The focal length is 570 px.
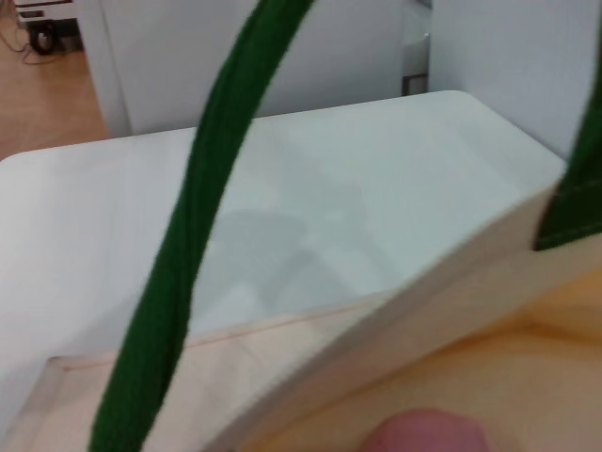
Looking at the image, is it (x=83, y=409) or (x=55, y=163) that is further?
(x=55, y=163)

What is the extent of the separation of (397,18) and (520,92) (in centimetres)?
21.3

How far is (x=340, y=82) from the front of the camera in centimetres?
76.0

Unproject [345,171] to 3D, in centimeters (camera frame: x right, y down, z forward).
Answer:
(3.8, -5.5, 56.3)

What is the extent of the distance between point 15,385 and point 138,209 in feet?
0.683

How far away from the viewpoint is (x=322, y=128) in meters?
0.656

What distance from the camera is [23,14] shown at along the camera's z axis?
2085 millimetres

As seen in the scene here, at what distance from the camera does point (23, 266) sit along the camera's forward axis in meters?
0.460

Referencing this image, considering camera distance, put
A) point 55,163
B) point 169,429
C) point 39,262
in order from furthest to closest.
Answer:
point 55,163 → point 39,262 → point 169,429

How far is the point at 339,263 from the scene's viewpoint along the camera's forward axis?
0.437 m

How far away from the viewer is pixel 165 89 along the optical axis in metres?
0.679

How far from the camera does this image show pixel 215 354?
1.171ft

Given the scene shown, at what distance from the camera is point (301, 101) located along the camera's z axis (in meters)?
0.759

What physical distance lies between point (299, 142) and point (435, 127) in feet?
0.497

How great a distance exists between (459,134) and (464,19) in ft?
0.519

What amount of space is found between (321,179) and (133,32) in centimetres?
28.0

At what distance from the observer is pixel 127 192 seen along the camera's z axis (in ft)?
1.821

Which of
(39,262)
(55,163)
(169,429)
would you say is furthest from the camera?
(55,163)

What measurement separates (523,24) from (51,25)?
6.931 feet

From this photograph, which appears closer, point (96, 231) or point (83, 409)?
point (83, 409)

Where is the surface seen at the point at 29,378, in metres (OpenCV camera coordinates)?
(-0.174, 0.094, 0.360)

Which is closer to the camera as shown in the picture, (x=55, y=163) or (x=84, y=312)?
(x=84, y=312)

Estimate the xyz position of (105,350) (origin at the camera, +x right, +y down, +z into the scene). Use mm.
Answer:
(-132, 81, 377)
